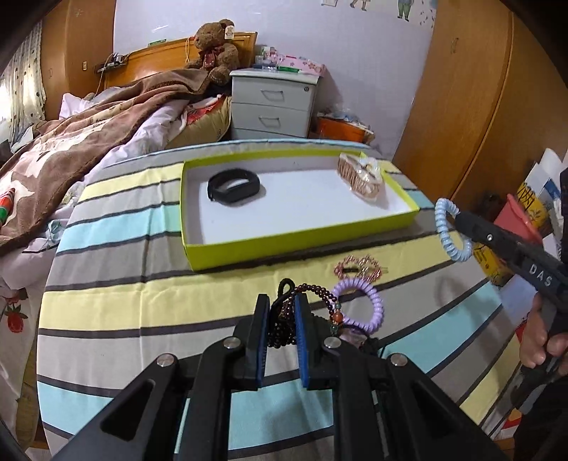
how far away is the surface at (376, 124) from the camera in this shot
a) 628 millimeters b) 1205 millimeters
b) 1205 millimeters
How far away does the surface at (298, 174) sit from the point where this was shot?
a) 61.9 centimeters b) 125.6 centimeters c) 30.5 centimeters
c) 30.5 centimeters
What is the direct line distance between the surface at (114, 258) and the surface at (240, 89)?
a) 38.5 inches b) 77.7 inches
a) 38.5 inches
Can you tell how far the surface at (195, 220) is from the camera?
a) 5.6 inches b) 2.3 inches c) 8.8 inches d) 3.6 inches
c) 8.8 inches
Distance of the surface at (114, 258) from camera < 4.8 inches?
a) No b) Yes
a) No
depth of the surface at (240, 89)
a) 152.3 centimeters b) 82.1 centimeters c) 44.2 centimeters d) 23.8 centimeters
b) 82.1 centimeters
